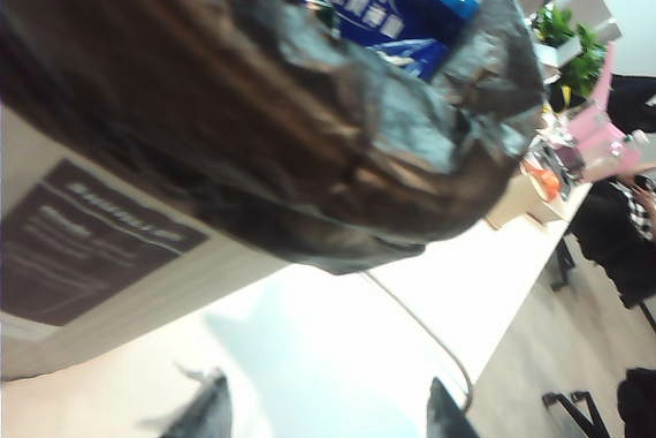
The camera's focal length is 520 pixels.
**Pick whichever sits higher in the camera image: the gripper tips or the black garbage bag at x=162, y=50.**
The black garbage bag at x=162, y=50

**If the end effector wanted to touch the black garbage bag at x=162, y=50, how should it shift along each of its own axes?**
Left: 0.027 m, up: 0.056 m, forward: 0.024 m

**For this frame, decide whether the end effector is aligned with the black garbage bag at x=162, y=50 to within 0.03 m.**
Nope

